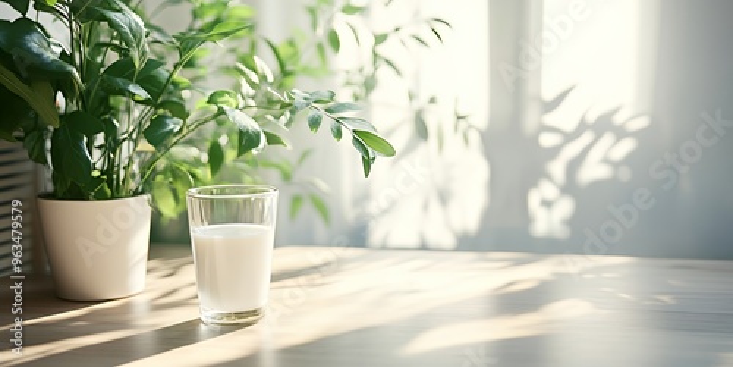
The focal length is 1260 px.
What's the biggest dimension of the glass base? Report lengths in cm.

5.5 cm

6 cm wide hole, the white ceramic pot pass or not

no

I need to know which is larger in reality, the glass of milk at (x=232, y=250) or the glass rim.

the glass of milk

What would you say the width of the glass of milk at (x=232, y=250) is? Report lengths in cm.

6.8 cm

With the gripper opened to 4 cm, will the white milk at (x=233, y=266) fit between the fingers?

no

